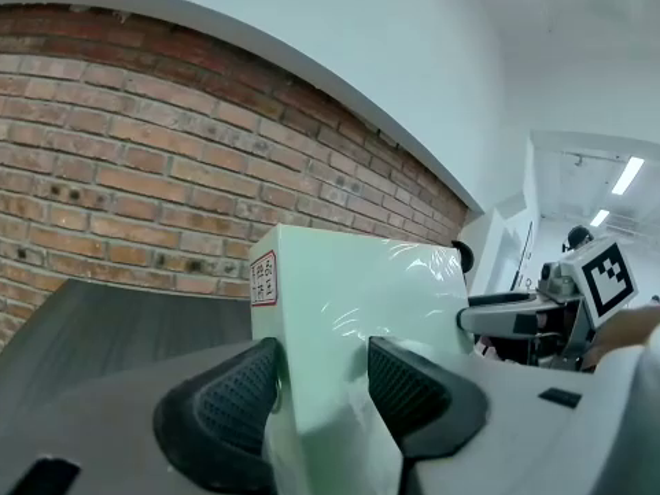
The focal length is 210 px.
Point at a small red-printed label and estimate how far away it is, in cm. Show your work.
Location: (264, 272)
Endpoints: (263, 255), (263, 305)
Span in the image = 305 - 255 = 50 px
Real span ≈ 2.7 cm
Depth = focal length * real span / span in the image = 210 * 2.7 / 50 = 11.3 cm
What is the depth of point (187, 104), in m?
0.41
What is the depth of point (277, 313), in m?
0.10
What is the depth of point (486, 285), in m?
1.38
